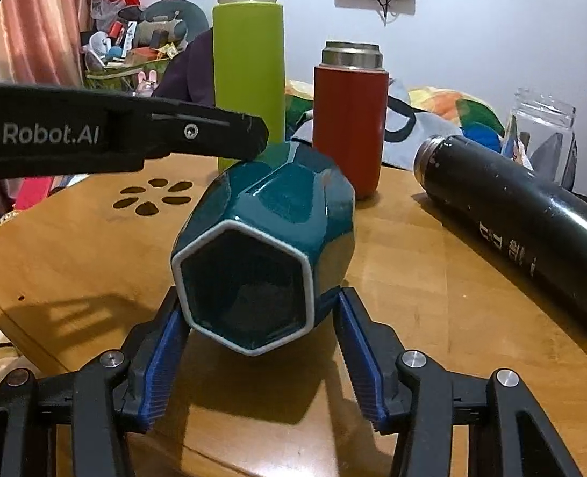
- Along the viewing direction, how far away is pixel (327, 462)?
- 10.1cm
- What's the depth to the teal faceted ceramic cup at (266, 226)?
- 8.7cm
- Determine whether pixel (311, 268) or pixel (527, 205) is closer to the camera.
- pixel (311, 268)
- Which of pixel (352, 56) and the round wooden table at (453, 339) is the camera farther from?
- pixel (352, 56)
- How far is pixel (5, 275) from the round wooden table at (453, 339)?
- 28.2cm
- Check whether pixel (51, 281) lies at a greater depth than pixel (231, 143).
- yes
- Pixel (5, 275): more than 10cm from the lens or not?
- yes
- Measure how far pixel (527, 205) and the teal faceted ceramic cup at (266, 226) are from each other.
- 18.4cm
